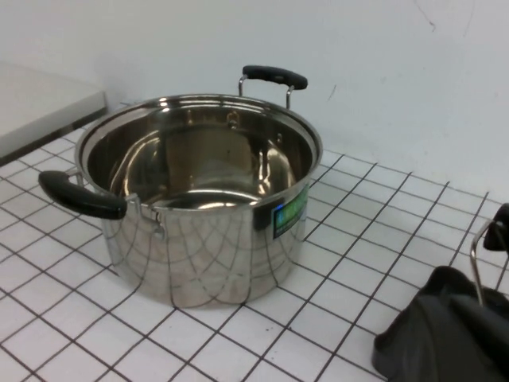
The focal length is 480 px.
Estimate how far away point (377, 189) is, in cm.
62.1
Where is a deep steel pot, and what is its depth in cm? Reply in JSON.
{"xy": [199, 178], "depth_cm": 56.7}
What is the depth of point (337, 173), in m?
0.651
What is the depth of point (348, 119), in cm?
65.7
